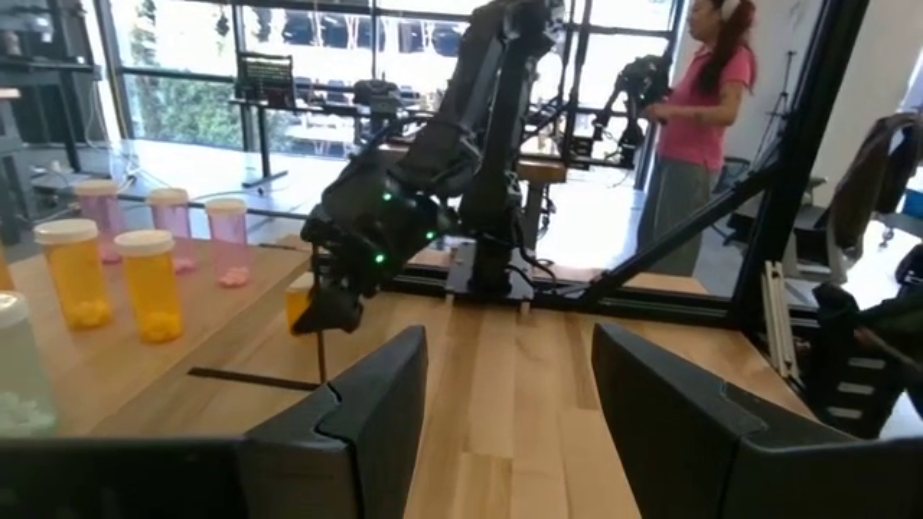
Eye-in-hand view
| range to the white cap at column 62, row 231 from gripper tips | 11 in |
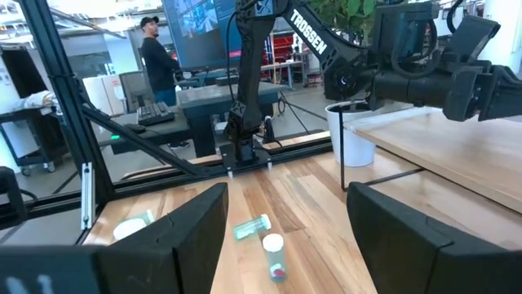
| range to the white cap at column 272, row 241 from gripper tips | 10 in |
